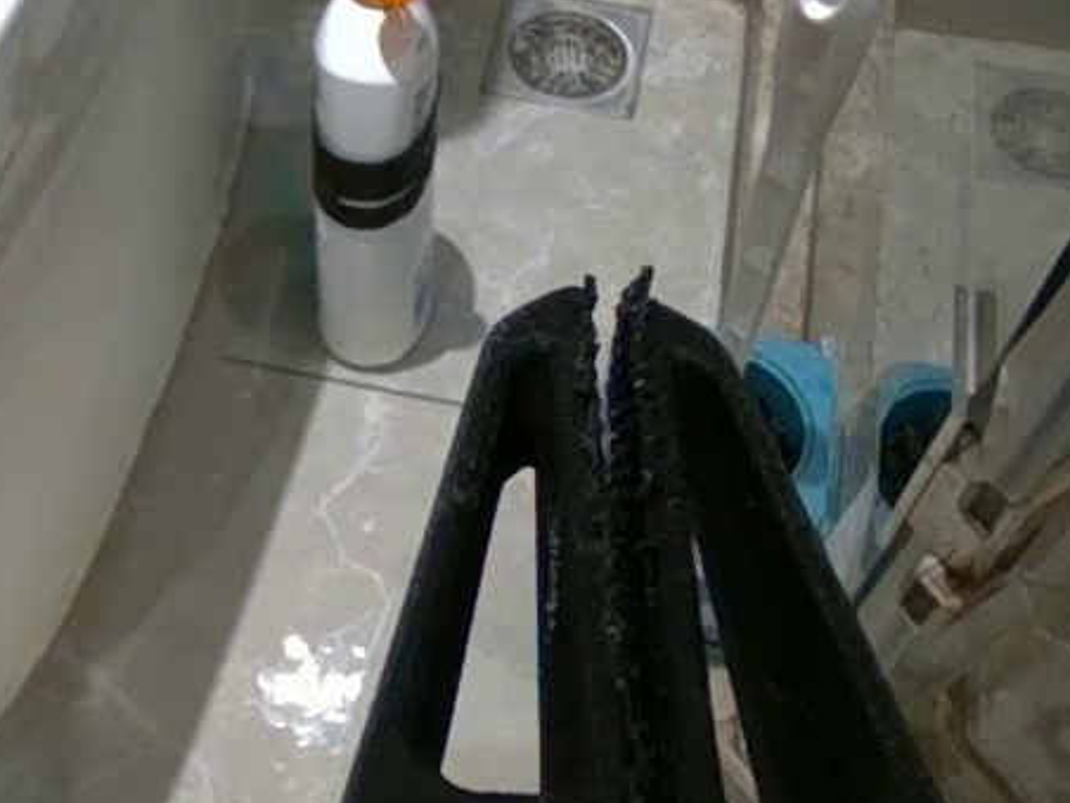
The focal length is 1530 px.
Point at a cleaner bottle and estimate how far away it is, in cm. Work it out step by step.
Position in the image: (375, 185)
Opposite edges: (312, 147), (437, 151)
Apparent size = √((437 − 312)² + (151 − 147)²) = 125 px
Physical size ≈ 6.1 cm
Distance from the camera = focal length × physical size ÷ apparent size = 1530 × 6.1 ÷ 125 = 74.7 cm
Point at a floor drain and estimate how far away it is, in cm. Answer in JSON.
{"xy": [566, 53], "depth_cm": 101.3}
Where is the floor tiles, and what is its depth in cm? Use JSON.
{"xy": [252, 562], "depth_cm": 80.5}
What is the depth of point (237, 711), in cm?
76.2
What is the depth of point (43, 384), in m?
0.714
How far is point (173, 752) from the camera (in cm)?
74.9
